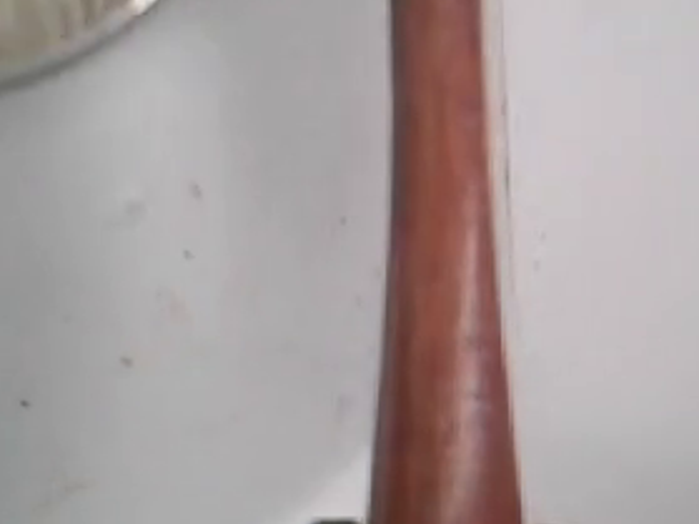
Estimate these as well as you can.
Q: Say which is more distant from the camera: the point at (191, 264) or the dark reddish-brown wooden spoon at (439, 277).
A: the point at (191, 264)
Q: Measure the point at (219, 18) to the dark reddish-brown wooden spoon at (439, 277), straight line.
A: 22.7 cm
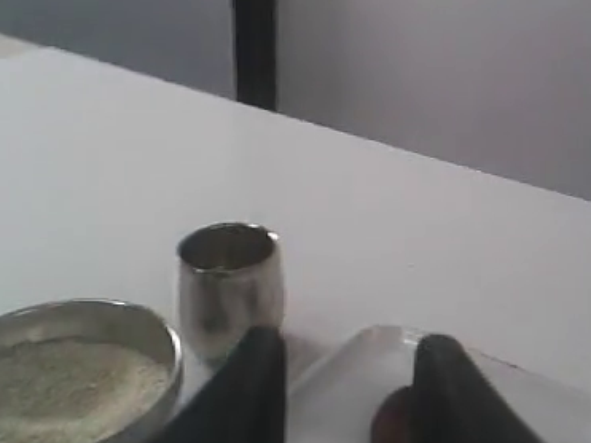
Q: Say which is more distant from the camera: the point at (104, 48) or the point at (582, 158).
A: the point at (104, 48)
Q: Measure the point at (424, 53) to the point at (516, 282), straight line.
A: 65.3 cm
